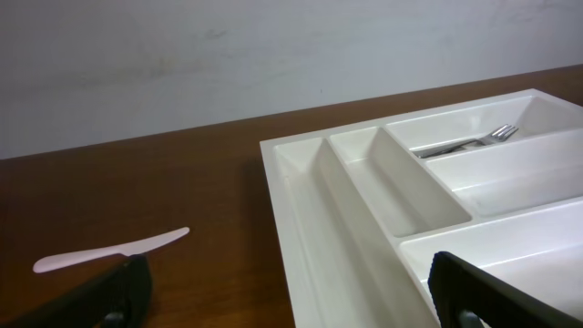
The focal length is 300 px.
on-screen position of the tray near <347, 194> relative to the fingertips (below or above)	above
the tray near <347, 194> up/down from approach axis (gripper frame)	4 in down
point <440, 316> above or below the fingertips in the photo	below
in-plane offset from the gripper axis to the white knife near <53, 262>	11 in left, 7 in down
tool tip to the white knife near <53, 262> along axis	7 in
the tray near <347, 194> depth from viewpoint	13 in
